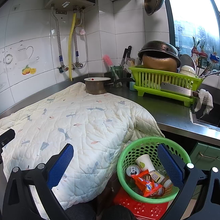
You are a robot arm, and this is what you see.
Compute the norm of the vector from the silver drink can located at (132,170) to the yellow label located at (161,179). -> 141 millimetres
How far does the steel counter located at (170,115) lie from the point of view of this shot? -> 419 millimetres
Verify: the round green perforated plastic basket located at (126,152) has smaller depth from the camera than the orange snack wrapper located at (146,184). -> no
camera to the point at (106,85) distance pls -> 671 millimetres
